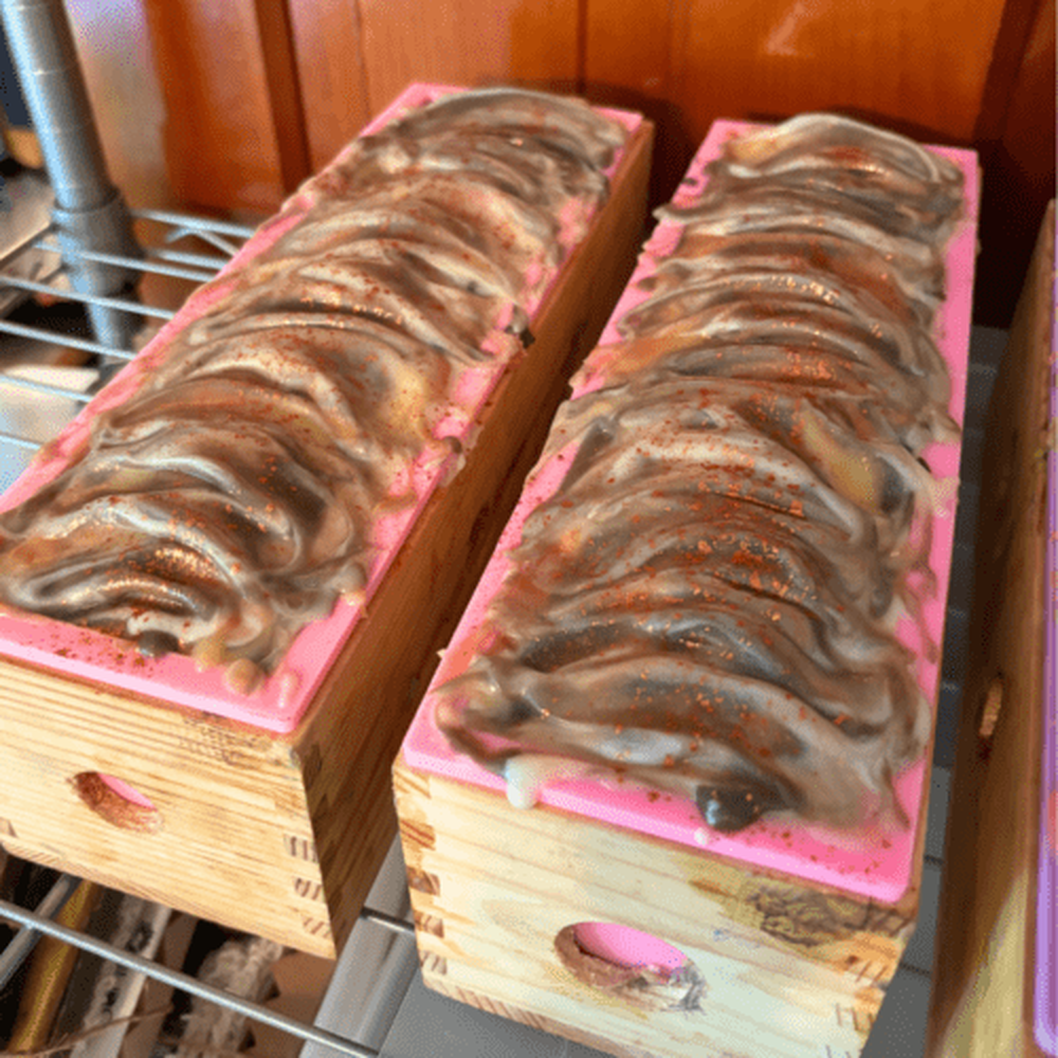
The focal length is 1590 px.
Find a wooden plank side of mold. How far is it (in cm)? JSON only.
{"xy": [451, 557], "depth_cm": 44.9}
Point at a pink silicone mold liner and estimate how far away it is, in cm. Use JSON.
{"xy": [678, 813], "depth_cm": 34.4}
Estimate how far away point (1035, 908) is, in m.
0.341
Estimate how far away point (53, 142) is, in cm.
61.5
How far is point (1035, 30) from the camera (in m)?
0.539
